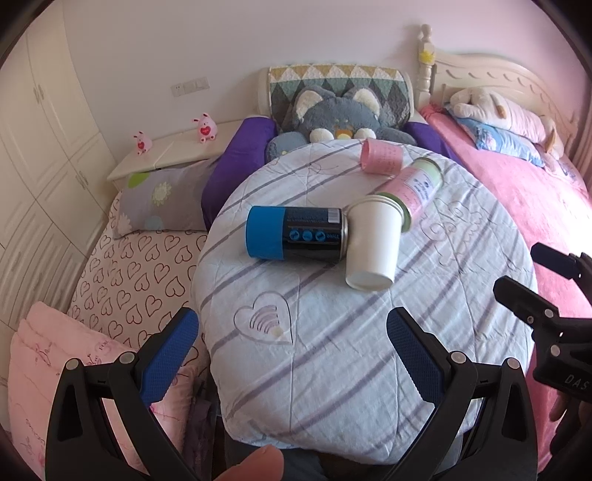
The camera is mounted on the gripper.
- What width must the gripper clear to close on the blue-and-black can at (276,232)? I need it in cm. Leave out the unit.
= 5.9
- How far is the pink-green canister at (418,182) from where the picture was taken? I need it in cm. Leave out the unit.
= 26.9
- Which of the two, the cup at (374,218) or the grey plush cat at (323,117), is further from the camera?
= grey plush cat
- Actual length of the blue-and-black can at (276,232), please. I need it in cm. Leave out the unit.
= 11.3
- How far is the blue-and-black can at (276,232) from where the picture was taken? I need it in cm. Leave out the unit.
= 25.0
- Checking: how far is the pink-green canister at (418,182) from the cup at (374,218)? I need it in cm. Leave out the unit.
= 10.2
